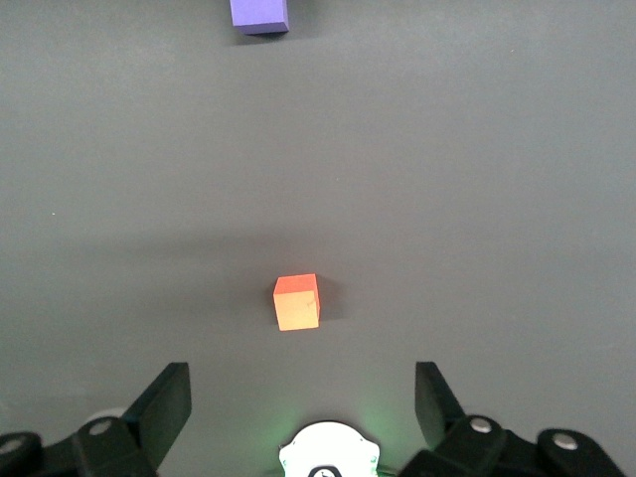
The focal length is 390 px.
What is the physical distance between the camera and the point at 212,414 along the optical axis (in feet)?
2.33

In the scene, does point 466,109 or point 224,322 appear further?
point 224,322

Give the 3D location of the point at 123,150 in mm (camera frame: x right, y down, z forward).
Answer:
(-286, -130, 556)

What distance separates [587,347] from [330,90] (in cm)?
59.7

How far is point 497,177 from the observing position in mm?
557

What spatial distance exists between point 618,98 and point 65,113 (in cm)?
76.9

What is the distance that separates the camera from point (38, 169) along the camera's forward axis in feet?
1.86

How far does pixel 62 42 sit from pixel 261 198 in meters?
0.34

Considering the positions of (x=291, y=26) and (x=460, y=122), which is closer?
(x=291, y=26)

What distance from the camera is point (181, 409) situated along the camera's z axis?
0.14 m

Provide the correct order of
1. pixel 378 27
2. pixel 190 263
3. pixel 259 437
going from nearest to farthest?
1. pixel 378 27
2. pixel 190 263
3. pixel 259 437

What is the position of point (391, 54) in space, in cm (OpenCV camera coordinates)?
(9.3, -24.6, 50.7)

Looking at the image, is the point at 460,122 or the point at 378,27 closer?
the point at 378,27

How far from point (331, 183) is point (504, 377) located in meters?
0.46

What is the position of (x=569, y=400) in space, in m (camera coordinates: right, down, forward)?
(0.447, 0.289, 0.682)

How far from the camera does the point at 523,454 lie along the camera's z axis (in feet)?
0.33

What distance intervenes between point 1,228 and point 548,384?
947 mm

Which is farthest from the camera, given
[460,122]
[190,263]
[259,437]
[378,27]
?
[259,437]

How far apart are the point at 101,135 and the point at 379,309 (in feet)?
1.63

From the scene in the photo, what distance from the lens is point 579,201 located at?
56.5 centimetres

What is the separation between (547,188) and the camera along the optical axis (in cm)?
56.0

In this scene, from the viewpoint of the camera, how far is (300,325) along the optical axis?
57.6 cm

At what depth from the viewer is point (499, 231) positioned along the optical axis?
583 millimetres
